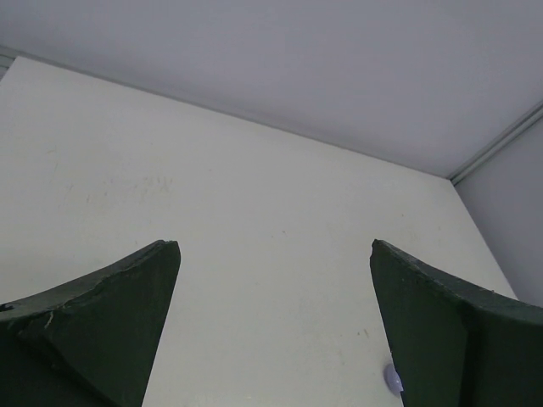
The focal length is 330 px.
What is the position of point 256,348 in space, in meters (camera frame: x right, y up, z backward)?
(-0.021, -0.191, -0.449)

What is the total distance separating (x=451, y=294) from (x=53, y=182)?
0.523 meters

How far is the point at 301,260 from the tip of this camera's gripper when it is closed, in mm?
433

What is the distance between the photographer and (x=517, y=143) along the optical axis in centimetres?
89.5

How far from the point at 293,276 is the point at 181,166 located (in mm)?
271

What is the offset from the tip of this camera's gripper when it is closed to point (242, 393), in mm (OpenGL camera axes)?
(-37, -212, -257)

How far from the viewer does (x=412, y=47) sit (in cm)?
67.6

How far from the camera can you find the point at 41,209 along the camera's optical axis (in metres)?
0.436

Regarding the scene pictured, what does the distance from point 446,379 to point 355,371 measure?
0.461 meters

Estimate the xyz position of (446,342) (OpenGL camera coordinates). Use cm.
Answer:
(4.4, -3.4, -8.2)

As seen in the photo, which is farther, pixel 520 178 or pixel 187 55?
pixel 520 178

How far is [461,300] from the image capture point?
8.0 cm

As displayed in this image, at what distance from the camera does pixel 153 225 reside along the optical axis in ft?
1.618

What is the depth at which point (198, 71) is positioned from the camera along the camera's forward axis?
666mm

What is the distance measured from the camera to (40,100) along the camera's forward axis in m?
0.539

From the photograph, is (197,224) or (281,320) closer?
(281,320)

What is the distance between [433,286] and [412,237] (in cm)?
71.6

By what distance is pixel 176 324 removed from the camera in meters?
0.422

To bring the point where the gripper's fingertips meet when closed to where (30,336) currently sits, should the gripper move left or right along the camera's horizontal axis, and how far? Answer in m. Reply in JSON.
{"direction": "left", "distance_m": 0.045}

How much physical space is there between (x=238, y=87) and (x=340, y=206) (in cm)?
33.2

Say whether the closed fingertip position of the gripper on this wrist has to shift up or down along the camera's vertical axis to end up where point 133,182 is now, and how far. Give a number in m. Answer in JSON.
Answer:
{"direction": "up", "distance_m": 0.056}

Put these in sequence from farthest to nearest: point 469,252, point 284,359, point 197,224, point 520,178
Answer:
1. point 520,178
2. point 469,252
3. point 197,224
4. point 284,359

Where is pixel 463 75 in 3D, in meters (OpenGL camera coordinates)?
(0.433, 0.298, -0.744)

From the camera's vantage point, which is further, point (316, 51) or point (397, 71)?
point (397, 71)

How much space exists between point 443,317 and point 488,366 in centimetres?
1.8

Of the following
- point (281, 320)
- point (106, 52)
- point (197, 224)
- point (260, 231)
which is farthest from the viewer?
point (106, 52)

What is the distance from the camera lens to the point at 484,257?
0.828m
